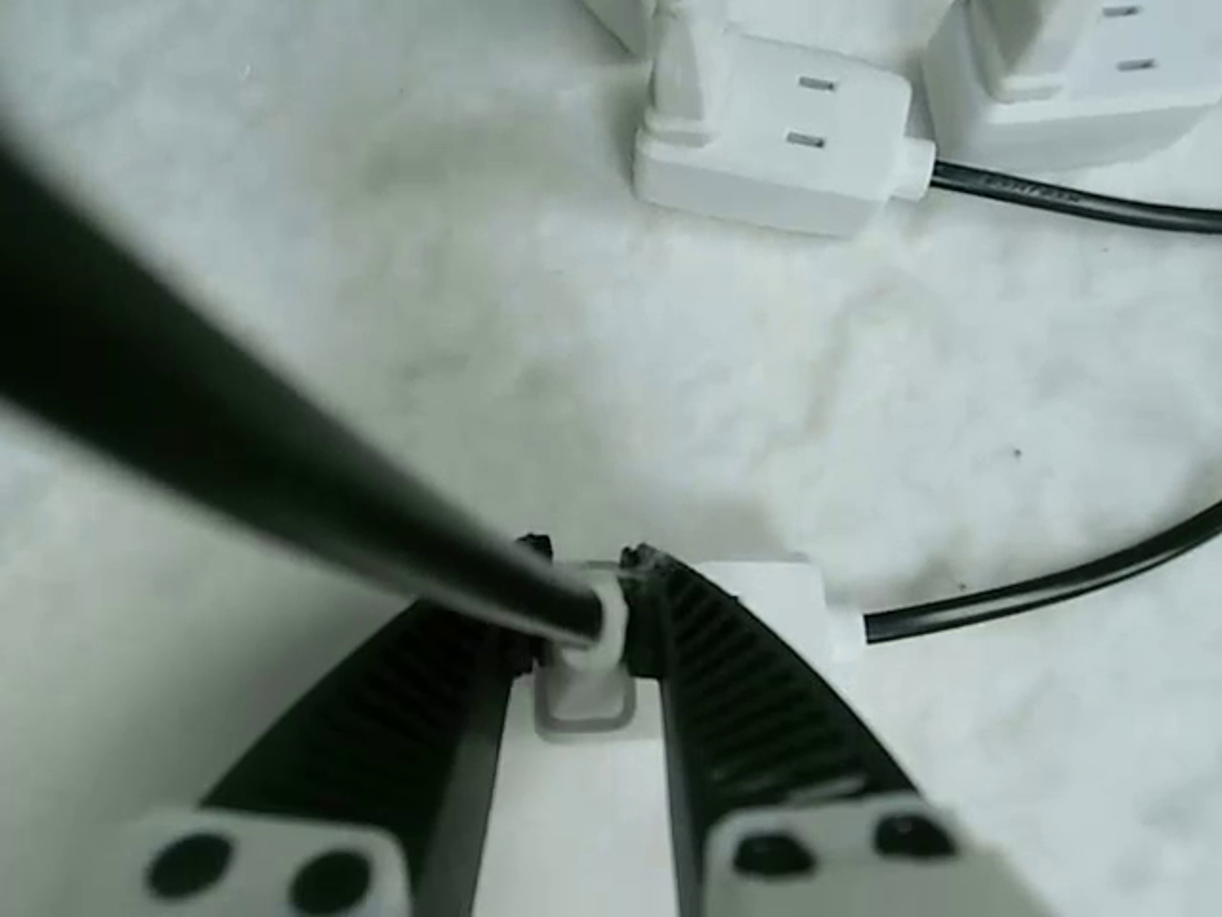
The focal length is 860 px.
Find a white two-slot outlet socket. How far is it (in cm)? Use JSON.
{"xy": [774, 134], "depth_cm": 16.0}
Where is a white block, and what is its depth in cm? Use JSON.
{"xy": [774, 583], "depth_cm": 14.4}
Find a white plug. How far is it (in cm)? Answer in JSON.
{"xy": [583, 694], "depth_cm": 12.4}
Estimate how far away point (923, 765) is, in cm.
15.3
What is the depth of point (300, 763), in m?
0.09
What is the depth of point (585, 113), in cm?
18.3
